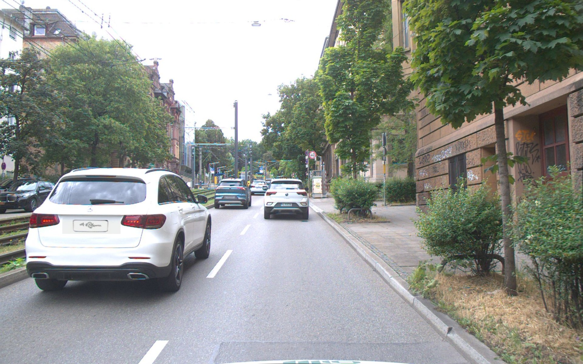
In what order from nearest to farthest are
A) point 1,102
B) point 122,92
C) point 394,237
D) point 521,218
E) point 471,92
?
1. point 521,218
2. point 471,92
3. point 394,237
4. point 1,102
5. point 122,92

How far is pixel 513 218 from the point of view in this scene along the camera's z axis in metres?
4.68

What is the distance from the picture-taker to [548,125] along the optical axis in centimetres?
1142

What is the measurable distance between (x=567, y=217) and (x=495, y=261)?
254 cm

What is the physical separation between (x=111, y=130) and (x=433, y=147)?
30711 mm

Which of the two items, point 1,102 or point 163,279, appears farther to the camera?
point 1,102

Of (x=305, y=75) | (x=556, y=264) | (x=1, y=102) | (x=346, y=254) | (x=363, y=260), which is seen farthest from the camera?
(x=305, y=75)

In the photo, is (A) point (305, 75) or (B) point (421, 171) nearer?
(B) point (421, 171)

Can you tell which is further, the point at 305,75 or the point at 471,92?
the point at 305,75

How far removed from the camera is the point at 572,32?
489 cm

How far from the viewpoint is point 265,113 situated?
2465 inches

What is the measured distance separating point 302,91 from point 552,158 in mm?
31602

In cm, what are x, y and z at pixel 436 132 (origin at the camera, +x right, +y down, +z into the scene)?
(492, -156, 1718)

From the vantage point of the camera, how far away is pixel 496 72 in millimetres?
4528

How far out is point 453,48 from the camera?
5.27m

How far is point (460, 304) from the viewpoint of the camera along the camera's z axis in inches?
212

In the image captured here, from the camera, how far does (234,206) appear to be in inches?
1119

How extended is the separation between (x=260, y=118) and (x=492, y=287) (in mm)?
57304

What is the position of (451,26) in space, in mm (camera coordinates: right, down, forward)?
(1631, -1529, 5155)

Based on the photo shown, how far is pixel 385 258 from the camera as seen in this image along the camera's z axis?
28.2 feet

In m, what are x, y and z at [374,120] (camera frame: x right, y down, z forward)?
(2.80, -2.00, 17.58)

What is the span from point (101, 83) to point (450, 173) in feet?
114

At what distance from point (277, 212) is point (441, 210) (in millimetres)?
12590
